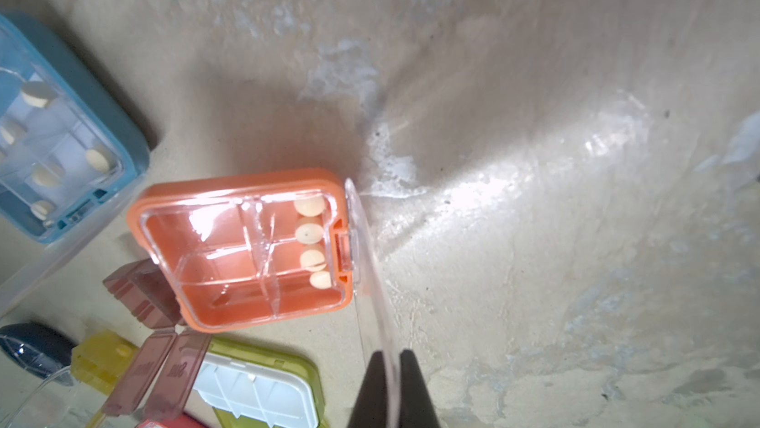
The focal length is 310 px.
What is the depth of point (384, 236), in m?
0.138
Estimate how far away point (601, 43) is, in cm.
8.9
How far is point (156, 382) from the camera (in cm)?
15.7
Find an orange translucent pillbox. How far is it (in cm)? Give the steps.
Location: (244, 238)
Edges: (233, 176), (249, 326)
Span in pixels = sqrt((249 - 233)^2 + (326 - 176)^2) = 151 px
Real span ≈ 6.0 cm
Depth = focal length * real span / span in pixels = 310 * 6.0 / 151 = 12.3 cm
